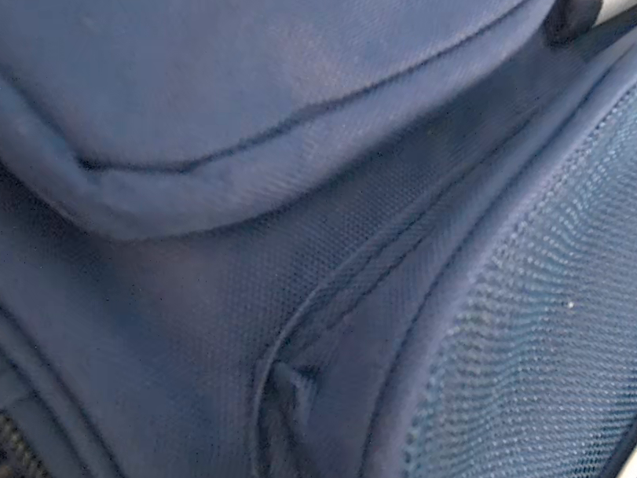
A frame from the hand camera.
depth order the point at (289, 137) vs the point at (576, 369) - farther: the point at (576, 369)
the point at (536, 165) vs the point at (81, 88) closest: the point at (81, 88)
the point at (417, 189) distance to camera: 100 millimetres
